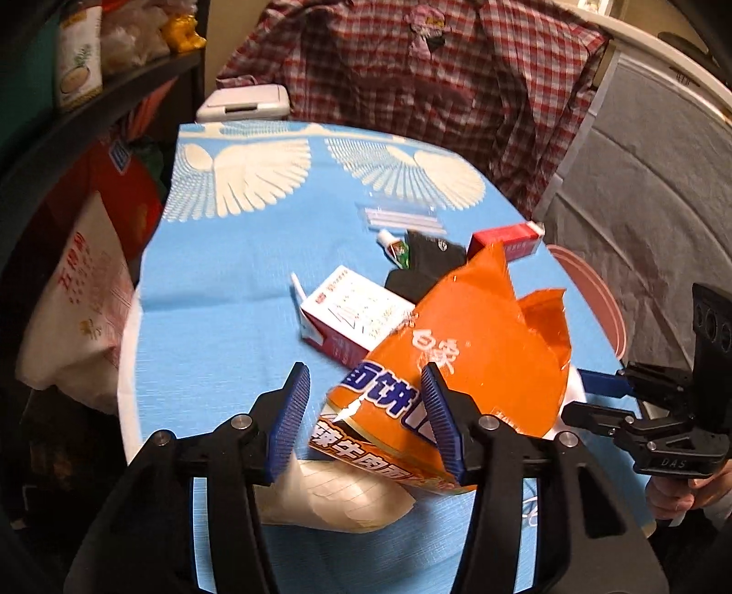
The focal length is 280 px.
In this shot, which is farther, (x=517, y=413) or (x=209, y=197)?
(x=209, y=197)

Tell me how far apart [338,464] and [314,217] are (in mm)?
226

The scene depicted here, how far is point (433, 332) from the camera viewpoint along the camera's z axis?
14.4cm

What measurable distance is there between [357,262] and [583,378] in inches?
8.48

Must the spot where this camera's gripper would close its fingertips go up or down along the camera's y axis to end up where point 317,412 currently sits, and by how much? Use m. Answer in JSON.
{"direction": "down", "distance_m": 0.037}

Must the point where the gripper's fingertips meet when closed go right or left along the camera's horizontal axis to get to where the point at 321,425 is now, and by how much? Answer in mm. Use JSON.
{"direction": "left", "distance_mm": 19}

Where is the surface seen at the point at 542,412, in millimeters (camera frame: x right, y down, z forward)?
(103, 67, 131)

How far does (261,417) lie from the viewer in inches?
3.15

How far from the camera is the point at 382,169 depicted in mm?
363

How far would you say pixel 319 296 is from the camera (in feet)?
0.58

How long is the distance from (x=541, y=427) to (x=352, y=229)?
235 millimetres

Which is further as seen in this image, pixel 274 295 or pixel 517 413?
pixel 274 295

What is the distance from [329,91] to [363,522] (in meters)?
0.83

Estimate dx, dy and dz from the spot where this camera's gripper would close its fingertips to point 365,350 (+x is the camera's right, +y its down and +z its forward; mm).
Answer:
(0, -4, 31)

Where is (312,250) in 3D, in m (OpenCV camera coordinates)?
(-0.047, -0.042, 0.243)

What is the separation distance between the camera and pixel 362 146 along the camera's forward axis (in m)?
0.38

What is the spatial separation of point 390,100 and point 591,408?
736 mm

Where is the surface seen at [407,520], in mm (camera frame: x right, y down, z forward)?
(25, 133, 128)

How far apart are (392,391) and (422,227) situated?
22.0cm

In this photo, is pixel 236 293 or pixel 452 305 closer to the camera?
pixel 452 305

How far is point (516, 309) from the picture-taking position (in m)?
0.17

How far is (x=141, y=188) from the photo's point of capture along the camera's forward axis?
34.7cm

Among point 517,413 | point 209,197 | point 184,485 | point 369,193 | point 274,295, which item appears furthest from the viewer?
point 369,193

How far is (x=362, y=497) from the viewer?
0.11m

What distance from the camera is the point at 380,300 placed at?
182 mm

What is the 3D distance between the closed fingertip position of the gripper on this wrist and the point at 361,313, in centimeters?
5.0

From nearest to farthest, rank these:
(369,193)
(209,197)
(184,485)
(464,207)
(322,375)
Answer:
(184,485) < (322,375) < (209,197) < (369,193) < (464,207)
